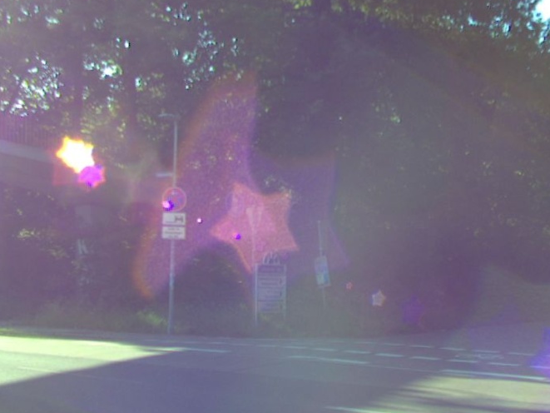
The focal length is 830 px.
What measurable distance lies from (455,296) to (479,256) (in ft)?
20.8

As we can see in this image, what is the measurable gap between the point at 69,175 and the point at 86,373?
17580mm

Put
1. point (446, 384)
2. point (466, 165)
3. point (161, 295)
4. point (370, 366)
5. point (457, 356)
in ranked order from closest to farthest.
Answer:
point (446, 384) → point (370, 366) → point (457, 356) → point (161, 295) → point (466, 165)

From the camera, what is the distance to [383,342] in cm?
1801

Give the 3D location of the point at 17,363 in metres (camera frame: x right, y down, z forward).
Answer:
(-4.13, 2.47, 13.41)

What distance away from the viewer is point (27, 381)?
11.0 metres

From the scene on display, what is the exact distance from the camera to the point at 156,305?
85.0ft

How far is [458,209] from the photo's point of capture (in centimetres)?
3233

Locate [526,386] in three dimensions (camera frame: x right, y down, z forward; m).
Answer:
(2.92, 2.03, 9.42)

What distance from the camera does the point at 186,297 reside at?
25956mm

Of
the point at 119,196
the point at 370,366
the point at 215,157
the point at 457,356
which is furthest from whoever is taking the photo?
the point at 119,196

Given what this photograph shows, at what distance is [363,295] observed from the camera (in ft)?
91.1

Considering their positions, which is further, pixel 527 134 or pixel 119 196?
pixel 527 134

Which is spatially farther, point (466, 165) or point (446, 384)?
point (466, 165)

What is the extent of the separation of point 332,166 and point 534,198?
55.2ft

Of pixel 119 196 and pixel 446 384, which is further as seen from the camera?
pixel 119 196

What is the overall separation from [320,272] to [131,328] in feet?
17.6

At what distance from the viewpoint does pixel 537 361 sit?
12939 millimetres

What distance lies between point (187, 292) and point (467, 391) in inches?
698

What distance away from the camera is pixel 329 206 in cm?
2418

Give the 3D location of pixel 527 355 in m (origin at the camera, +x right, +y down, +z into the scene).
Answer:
(4.40, 2.52, 14.18)

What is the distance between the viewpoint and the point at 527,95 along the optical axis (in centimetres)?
3776

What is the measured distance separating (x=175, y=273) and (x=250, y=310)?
4649mm
